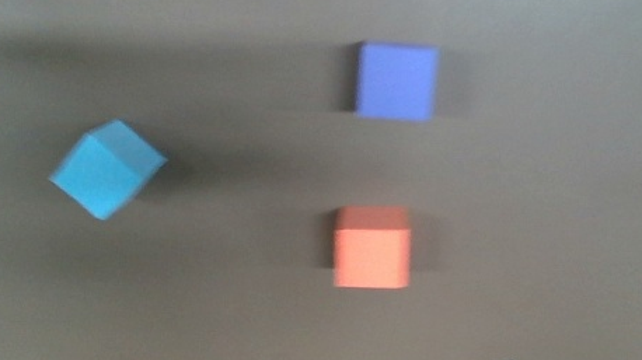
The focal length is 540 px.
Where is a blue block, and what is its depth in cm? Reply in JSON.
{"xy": [107, 168], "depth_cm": 48.3}
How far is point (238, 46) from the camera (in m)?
0.51
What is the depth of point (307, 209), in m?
0.56
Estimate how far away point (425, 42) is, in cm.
50.3
